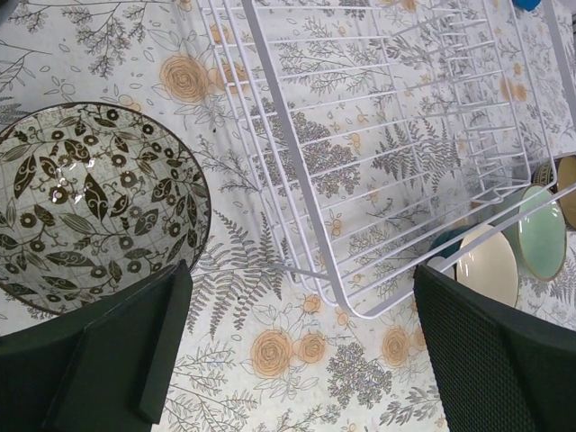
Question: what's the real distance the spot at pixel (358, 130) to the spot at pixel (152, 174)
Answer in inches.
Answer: About 9.0 inches

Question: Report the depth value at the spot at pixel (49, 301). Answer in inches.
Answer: About 7.8 inches

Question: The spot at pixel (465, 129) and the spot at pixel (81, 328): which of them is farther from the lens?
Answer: The spot at pixel (465, 129)

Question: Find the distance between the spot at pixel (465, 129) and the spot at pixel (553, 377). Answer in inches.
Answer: About 19.6 inches

